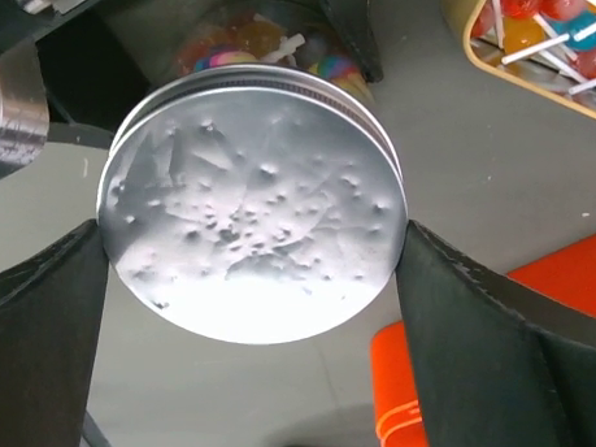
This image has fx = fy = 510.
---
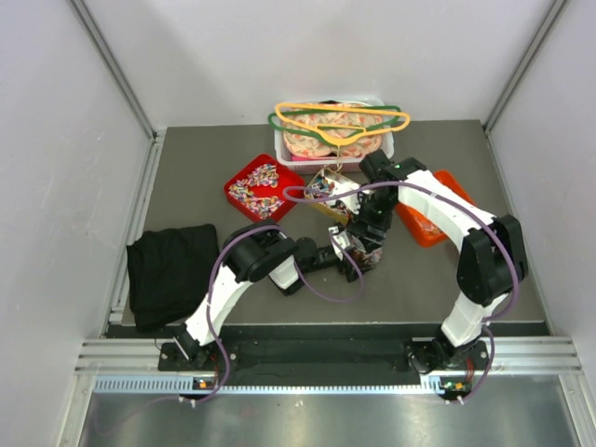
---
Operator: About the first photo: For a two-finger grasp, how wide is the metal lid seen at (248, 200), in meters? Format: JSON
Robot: {"answer_m": 0.079}
